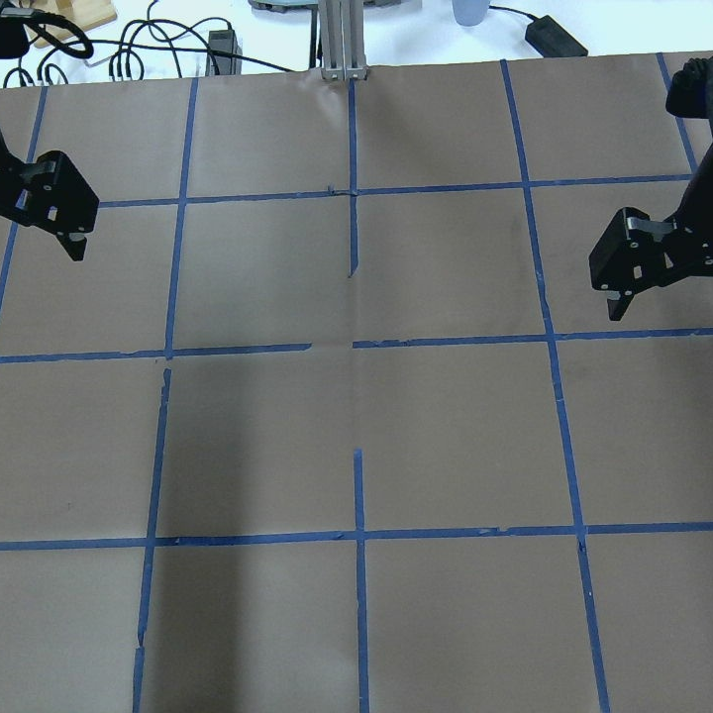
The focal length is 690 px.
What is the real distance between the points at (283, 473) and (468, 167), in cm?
50.8
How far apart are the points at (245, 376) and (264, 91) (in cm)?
48.0
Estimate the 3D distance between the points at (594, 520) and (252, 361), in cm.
44.7
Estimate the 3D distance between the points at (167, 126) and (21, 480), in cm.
55.7
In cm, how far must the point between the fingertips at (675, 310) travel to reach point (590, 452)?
32.0
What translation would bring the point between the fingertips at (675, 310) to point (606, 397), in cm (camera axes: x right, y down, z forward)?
6.6, 8.5, 31.0
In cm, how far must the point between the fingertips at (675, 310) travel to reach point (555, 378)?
33.0
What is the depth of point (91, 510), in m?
0.813
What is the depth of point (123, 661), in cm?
74.4
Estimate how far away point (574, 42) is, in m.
1.158
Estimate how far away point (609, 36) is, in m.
1.179
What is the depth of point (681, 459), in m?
0.802
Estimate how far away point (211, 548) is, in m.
0.788
